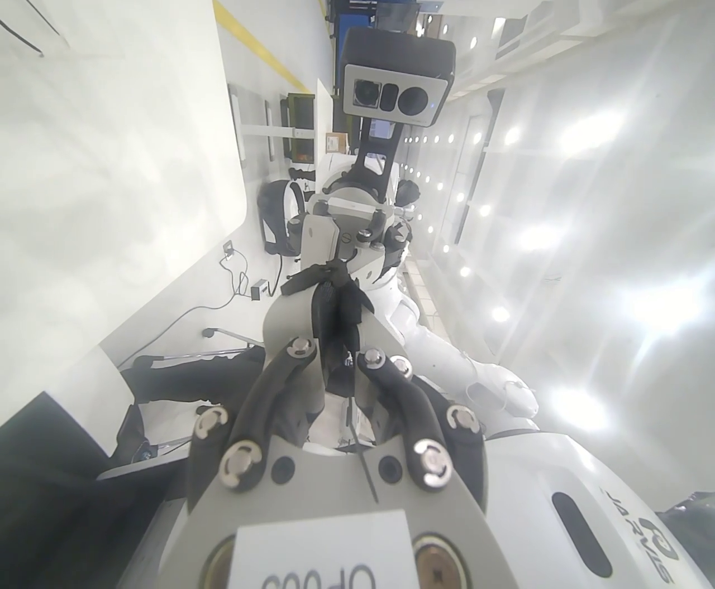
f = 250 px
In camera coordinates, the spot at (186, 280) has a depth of 4.5 ft.
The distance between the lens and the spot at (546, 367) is 13.4 ft.
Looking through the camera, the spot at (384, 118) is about 0.6 ft away.
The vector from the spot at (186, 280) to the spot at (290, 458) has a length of 5.1 ft.
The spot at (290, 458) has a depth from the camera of 0.2 ft.
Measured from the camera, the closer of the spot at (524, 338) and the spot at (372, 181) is the spot at (372, 181).
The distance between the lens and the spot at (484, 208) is 17.4 ft.
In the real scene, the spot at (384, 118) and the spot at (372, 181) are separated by 0.2 ft, point to point.
